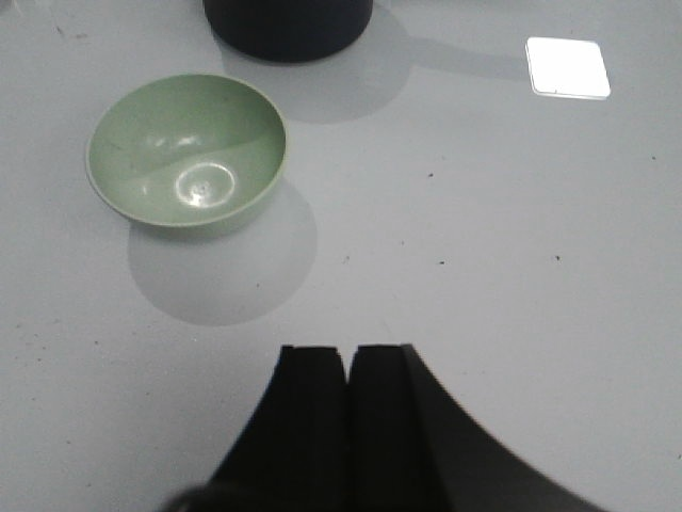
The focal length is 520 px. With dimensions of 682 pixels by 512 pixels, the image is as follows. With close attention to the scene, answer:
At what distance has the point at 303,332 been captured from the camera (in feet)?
1.177

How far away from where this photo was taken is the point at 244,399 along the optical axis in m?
0.335

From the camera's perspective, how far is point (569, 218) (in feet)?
1.372

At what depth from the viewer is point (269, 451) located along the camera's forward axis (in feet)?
0.260

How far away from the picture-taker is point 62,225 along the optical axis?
38.9 cm

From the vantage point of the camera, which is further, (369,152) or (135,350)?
(369,152)

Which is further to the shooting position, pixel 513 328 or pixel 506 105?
pixel 506 105

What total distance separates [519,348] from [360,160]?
7.49 inches

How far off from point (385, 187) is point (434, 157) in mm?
53

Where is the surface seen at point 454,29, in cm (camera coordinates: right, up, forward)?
(11.5, 21.1, 52.1)

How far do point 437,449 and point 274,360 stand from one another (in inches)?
10.98

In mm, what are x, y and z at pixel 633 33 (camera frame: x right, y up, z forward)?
(299, 212, 534)

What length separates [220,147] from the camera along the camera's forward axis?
17.11 inches

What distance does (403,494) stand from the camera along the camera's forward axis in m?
0.075

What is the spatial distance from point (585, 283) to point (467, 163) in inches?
5.16

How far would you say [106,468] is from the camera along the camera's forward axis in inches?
12.24

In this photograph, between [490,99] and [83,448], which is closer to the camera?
[83,448]

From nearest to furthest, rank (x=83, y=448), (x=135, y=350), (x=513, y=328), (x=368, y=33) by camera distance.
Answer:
(x=83, y=448) → (x=135, y=350) → (x=513, y=328) → (x=368, y=33)

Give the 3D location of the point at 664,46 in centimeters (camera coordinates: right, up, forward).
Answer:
(32.6, 19.7, 52.7)

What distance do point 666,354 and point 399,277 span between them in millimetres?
190

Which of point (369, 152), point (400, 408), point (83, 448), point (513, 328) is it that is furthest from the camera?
point (369, 152)

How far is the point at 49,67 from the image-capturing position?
0.463 metres

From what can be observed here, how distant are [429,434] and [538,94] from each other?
0.466 meters
